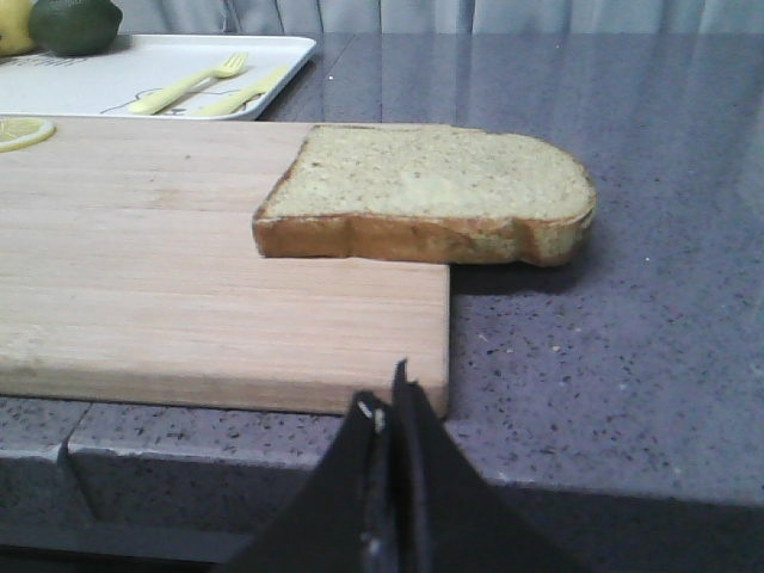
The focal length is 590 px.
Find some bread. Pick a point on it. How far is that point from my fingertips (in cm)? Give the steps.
Where the fingertips would meet: at (393, 434), depth: about 11.7 cm
Bread: at (425, 193), depth: about 25.6 cm
Ahead = object depth - fingertip depth = 25.6 - 11.7 = 13.9 cm
Right of the fingertips: about 1.8 cm
Down from the fingertips: about -6.6 cm
Distance = sqrt(ahead^2 + right^2 + down^2) = sqrt(13.9^2 + 1.8^2 + (-6.6)^2) = 15.5 cm
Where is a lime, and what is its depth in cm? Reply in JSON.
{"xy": [69, 26], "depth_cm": 58.3}
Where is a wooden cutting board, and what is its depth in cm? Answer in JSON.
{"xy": [141, 295], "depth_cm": 22.6}
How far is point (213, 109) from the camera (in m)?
0.44
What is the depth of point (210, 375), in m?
0.19
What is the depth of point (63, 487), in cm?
18.9
